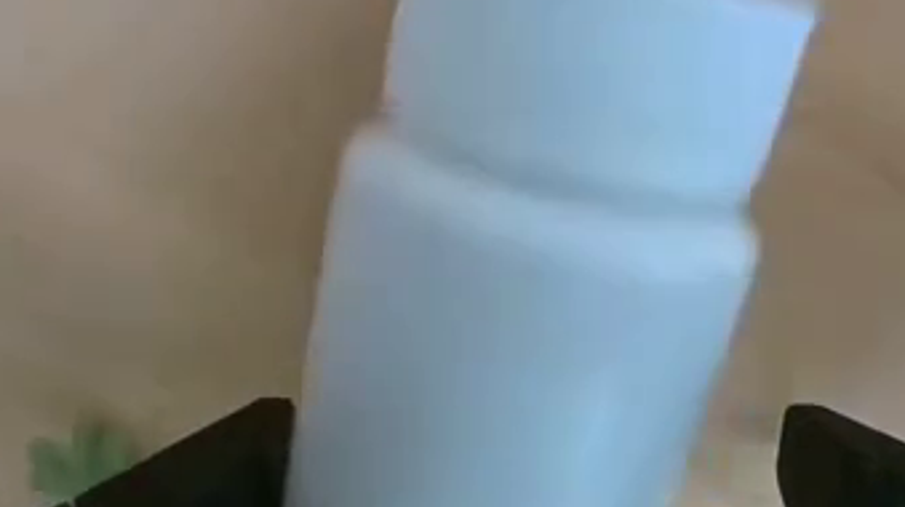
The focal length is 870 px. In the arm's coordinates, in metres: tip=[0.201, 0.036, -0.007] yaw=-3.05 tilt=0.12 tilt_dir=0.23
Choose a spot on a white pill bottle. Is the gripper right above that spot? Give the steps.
White pill bottle: at (532, 372)
Where the gripper would land: (539, 448)
Gap right in the image ≈ 0.000 m
Gap up in the image ≈ 0.023 m
Image right, in the arm's axes = (cos(yaw), sin(yaw)) = (cos(-3.05), sin(-3.05)) = (-0.996, -0.091)
Image up, in the arm's axes = (-sin(yaw), cos(yaw)) = (0.091, -0.996)
Move = gap right * image right + gap up * image up = 0.000 * (-0.996, -0.091) + 0.023 * (0.091, -0.996) = (0.002, -0.023) m
Target = tip + move = (0.201, 0.036) + (0.002, -0.023) = (0.203, 0.013) m
Length of the move = sqrt(0.002^2 + (-0.023)^2) = 0.023 m
Lined up (within 0.02 m)? 0.023 >= 0.02, so no
